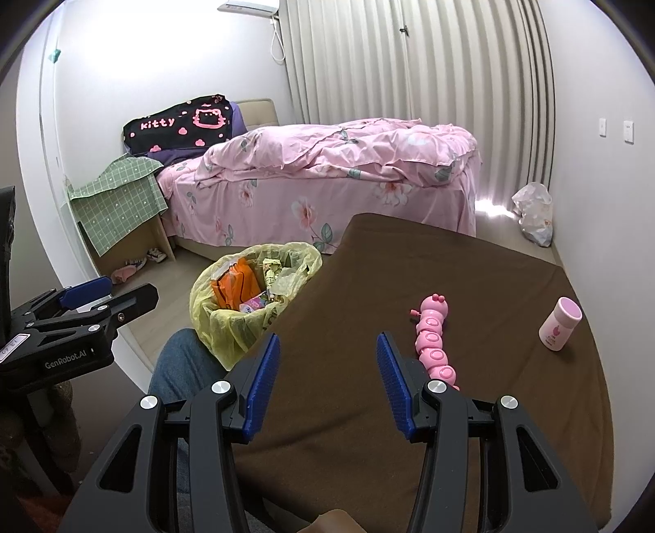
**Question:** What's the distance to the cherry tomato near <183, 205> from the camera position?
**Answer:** Not in the image

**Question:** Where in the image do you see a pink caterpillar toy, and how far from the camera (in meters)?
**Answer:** <432, 340>, 0.266 m

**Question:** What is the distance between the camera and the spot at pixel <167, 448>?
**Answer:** 0.054 m

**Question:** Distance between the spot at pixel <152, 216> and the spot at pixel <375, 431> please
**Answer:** 1.750 m

